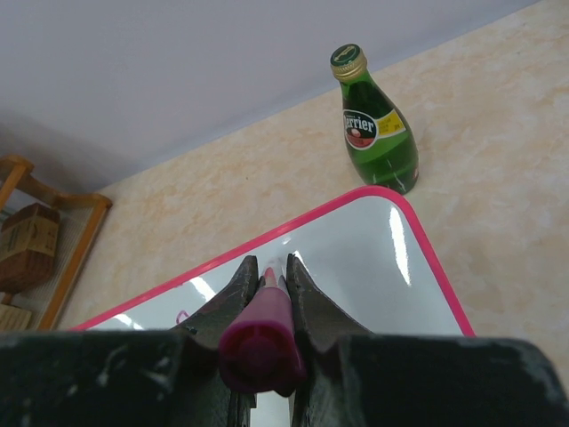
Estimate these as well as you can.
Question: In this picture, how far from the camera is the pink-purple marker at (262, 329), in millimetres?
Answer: Depth: 68 mm.

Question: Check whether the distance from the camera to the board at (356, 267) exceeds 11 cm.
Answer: Yes.

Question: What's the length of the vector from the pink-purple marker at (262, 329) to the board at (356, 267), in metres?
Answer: I get 0.141 m.

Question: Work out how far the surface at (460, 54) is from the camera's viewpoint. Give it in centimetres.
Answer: Close to 46.6 cm.

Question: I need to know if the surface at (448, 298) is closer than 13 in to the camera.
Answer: Yes.

